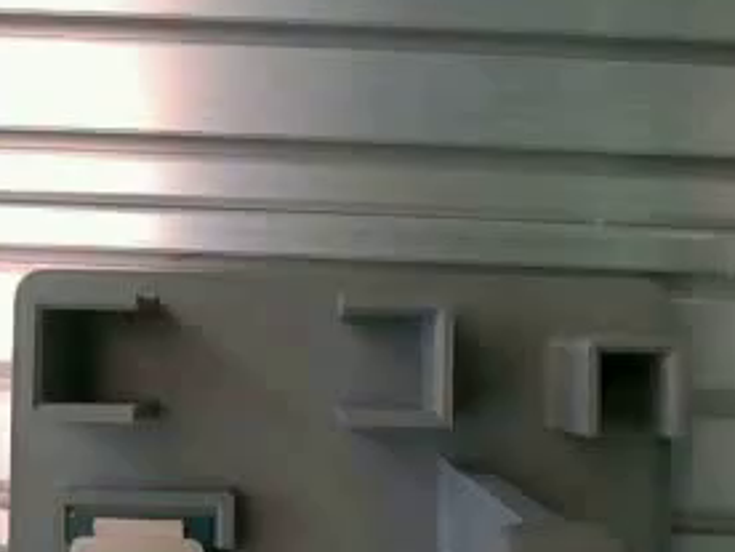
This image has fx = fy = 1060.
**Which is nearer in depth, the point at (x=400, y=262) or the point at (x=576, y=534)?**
The point at (x=576, y=534) is closest.

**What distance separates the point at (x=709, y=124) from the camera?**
Roughly 37 centimeters from the viewpoint.

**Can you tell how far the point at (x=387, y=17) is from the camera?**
The camera is 36 centimeters from the point at (x=387, y=17).

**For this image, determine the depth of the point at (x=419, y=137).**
That's 36 centimeters.

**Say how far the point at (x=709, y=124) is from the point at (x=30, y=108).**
Just about 23 centimeters.

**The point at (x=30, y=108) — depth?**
The depth is 36 centimeters.

